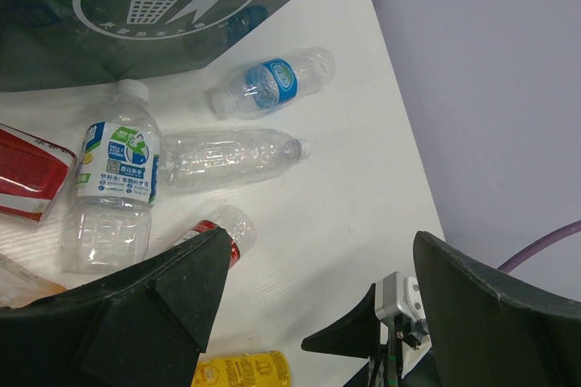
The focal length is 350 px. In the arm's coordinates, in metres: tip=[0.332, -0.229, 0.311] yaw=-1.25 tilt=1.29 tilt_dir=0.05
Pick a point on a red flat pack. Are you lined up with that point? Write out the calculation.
Red flat pack: pixel (17, 169)
Where the gripper would land if lowered vertically: (130, 272)
Offset right in the image ≈ -0.106 m
Offset up in the image ≈ 0.068 m
Image right, in the arm's axes = (cos(yaw), sin(yaw)) = (cos(-1.25), sin(-1.25)) = (0.315, -0.949)
Image up, in the arm's axes = (-sin(yaw), cos(yaw)) = (0.949, 0.315)
Move = offset right × image right + offset up × image up = -0.106 × (0.315, -0.949) + 0.068 × (0.949, 0.315) = (0.031, 0.122) m
Goal = tip + move = (0.332, -0.229) + (0.031, 0.122) = (0.363, -0.107) m
Length of the move = √(0.031² + 0.122²) = 0.126 m
Lined up (within 0.02 m)? 0.126 ≥ 0.02, so no
